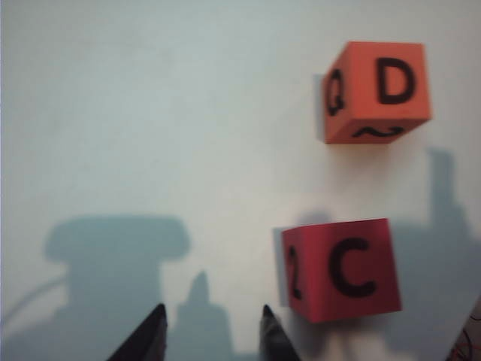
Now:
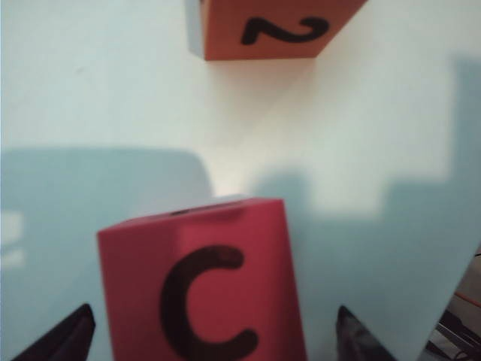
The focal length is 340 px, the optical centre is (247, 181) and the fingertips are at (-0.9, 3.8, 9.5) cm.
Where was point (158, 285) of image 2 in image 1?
[327, 254]
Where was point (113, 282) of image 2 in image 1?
[304, 250]
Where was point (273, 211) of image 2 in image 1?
[381, 224]
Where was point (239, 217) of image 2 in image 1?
[365, 225]
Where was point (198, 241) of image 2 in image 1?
[345, 235]
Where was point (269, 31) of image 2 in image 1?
[372, 132]
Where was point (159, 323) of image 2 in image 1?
[328, 272]
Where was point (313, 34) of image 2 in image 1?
[392, 133]
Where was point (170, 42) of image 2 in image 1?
[305, 133]
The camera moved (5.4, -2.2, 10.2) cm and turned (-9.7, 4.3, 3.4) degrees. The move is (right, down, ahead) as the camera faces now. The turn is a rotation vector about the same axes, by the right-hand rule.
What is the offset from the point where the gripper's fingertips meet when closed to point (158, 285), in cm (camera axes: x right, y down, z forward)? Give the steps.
Match in image 1: (327, 254)
Lens distortion: small
With the camera's turn undone = (327, 254) rotated by (9.7, -4.3, -3.4) degrees = (301, 191)
Disparity in x = 301 - 158 = 143 px
Pixels from centre = 301 - 247 = 54 px
Depth = (focal length · move right - pixels from centre · move ahead) / disparity = (340 · 5.4 - 54 · 10.2) / 143 = (1836 - 550.8) / 143 = 1285.2 / 143 = 9.0 cm
Right of the camera = (x - centre x) · depth / focal length = (158 - 247) · 9.0 / 340 = -2.4 cm
Down from the camera = (y - centre y) · depth / focal length = (285 - 181) · 9.0 / 340 = 2.8 cm
From the fingertips = (right, down, depth) - fingertips = (-2.4, 2.8, 9.0) - (-0.9, 3.8, 9.5) = (-1.5, -1.0, -0.5) cm
Would the fingertips close on that exact spot? maybe
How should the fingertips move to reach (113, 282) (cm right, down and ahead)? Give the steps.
Match in image 1: (304, 250)
Lens distortion: small
With the camera's turn undone = (304, 250) rotated by (9.7, -4.3, -3.4) degrees = (279, 189)
Disparity in x = 279 - 113 = 166 px
Pixels from centre = 279 - 247 = 32 px
Depth = (focal length · move right - pixels from centre · move ahead) / disparity = (340 · 5.4 - 32 · 10.2) / 166 = (1836 - 326.4) / 166 = 1509.6 / 166 = 9.1 cm
Right of the camera = (x - centre x) · depth / focal length = (113 - 247) · 9.1 / 340 = -3.6 cm
Down from the camera = (y - centre y) · depth / focal length = (282 - 181) · 9.1 / 340 = 2.7 cm
From the fingertips = (right, down, depth) - fingertips = (-3.6, 2.7, 9.1) - (-0.9, 3.8, 9.5) = (-2.7, -1.1, -0.4) cm
Would the fingertips close on that exact spot? maybe
